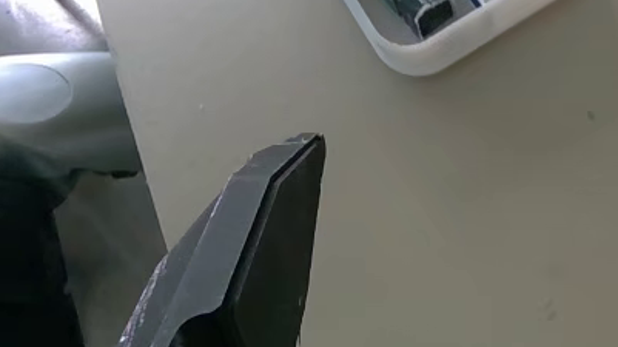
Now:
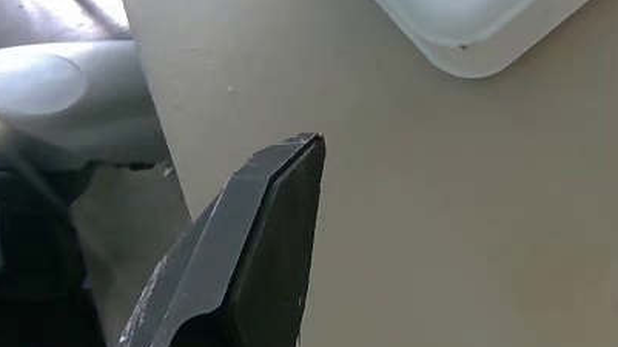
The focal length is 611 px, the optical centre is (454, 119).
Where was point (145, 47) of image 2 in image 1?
[122, 64]
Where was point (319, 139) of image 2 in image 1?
on the gripper
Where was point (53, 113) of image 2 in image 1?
[37, 122]
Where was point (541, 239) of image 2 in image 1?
[477, 248]
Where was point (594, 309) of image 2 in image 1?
[521, 311]
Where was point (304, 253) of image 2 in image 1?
on the gripper
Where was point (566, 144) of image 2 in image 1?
[503, 162]
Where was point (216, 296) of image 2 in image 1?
on the gripper
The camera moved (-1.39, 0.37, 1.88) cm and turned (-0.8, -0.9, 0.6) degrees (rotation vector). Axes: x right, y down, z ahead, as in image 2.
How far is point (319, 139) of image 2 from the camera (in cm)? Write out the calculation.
In image 1: it moves with the camera, so can't triangulate
Estimated depth ≈ 11.9 cm
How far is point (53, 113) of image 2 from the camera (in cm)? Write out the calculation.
In image 1: (37, 122)
Lens distortion: small
Without the rotation = (37, 122) rotated by (0.8, 0.9, -0.6) degrees = (51, 118)
Shift in y = 118 - 113 = 5 px, too small to triangulate
Estimated depth ≈ 38.8 cm
